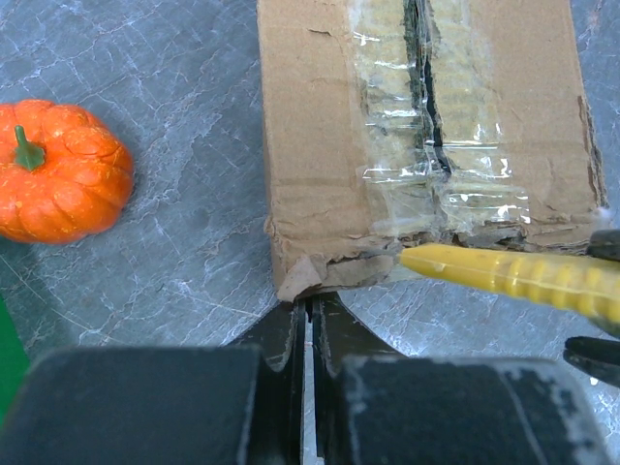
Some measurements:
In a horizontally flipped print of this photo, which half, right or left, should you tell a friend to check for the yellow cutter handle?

left

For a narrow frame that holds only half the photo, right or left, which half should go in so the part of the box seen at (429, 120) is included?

right

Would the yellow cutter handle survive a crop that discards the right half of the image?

no

